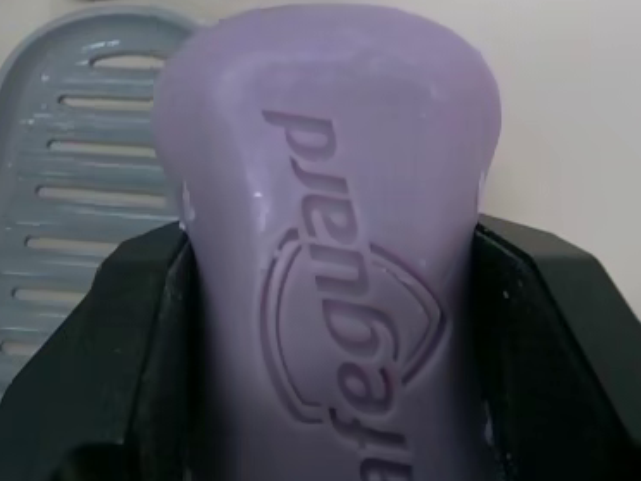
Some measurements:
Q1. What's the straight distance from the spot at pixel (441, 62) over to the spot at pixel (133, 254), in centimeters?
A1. Roughly 5 centimeters.

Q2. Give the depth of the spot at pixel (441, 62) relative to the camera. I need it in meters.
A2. It's roughly 0.09 meters from the lens.

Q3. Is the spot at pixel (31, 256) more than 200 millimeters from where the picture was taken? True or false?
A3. False

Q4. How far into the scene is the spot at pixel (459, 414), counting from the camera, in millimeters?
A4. Maybe 81 millimeters.

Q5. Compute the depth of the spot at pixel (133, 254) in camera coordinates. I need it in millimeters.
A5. 78 millimeters or so.

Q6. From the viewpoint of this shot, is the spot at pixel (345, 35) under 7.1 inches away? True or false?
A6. True

